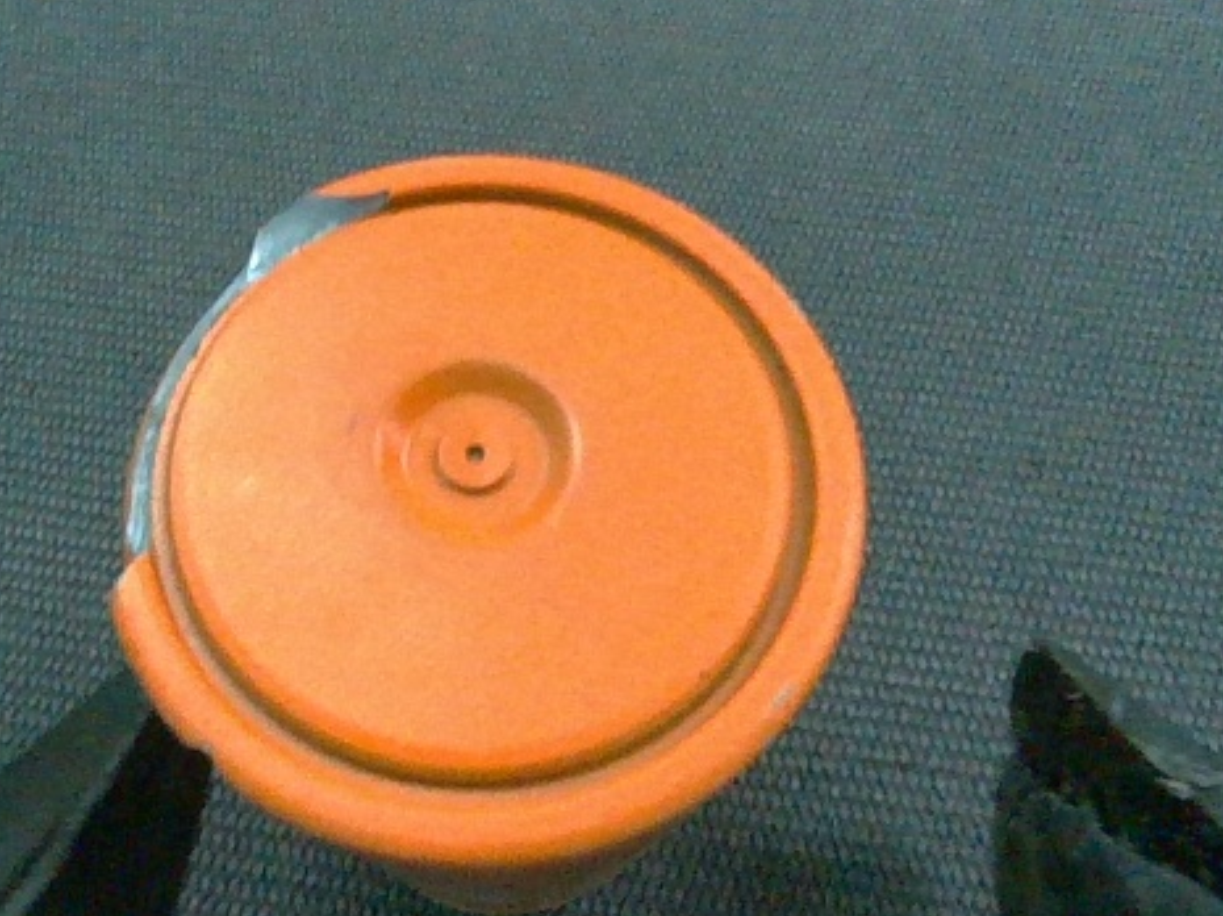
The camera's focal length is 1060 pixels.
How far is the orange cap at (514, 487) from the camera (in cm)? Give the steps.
True size ≈ 4.9 cm
Edge pixels: (336, 840), (661, 199)
Apparent size = √((661 - 336)² + (840 - 199)²) = 719 px
Depth = focal length · true size / apparent size = 1060 · 4.9 / 719 = 7.2 cm
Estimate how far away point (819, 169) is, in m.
0.179
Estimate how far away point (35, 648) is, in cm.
13.9
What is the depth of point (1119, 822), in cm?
8.3
